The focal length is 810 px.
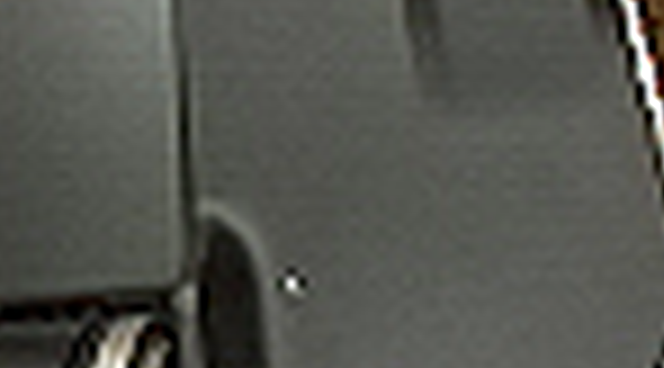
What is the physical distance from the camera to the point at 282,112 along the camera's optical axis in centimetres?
43.7

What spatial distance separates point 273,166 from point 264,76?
0.166 ft

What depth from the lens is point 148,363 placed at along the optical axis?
1.159 ft

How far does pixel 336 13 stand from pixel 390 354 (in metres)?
0.18

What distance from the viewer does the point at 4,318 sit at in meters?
0.47

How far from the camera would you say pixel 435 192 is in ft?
1.39

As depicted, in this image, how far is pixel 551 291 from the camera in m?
0.42

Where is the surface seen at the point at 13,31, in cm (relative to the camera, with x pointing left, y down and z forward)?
(21.0, -10.1, 50.6)

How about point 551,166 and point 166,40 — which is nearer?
point 551,166

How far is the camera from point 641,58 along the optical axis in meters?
0.42

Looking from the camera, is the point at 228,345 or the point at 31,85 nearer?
the point at 228,345

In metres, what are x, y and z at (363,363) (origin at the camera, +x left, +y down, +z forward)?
(-0.013, 0.088, 0.422)

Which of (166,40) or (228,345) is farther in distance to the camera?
(166,40)

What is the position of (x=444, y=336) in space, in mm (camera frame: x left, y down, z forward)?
(-51, 73, 422)

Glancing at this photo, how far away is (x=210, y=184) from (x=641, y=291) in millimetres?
207

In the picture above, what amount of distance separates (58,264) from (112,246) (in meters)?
0.04

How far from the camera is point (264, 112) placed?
1.438 feet

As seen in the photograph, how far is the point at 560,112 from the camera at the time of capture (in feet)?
1.38

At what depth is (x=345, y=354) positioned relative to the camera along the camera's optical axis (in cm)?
42.2

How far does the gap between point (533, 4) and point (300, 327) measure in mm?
200

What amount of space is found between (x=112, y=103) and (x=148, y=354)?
187mm
